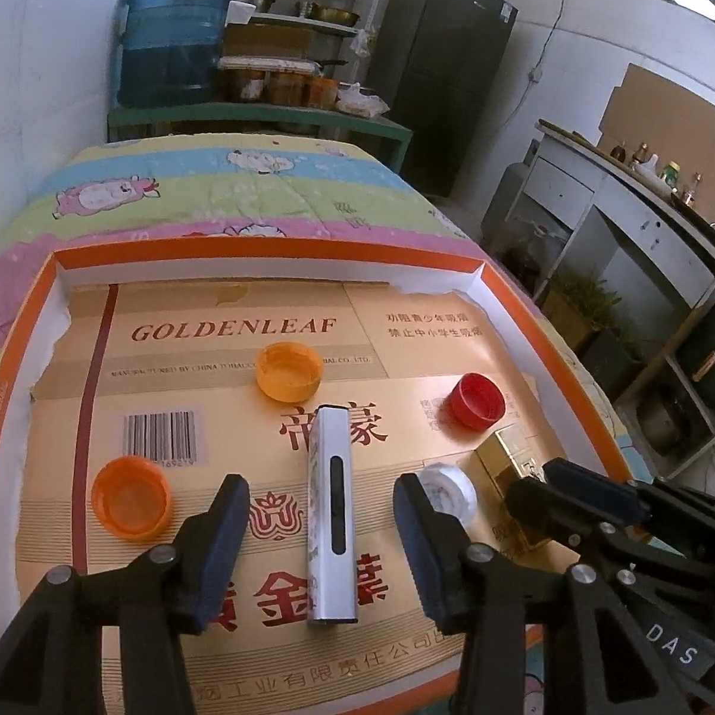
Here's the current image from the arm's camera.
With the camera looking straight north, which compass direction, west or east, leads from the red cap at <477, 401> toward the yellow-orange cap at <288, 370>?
west
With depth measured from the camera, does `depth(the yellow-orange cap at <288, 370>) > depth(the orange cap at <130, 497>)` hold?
yes
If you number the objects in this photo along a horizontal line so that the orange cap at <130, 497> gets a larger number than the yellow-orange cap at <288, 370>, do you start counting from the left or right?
right
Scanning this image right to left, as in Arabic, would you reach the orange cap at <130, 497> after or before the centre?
after
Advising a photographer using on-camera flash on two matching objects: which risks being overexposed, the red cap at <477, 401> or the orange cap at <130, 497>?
the orange cap
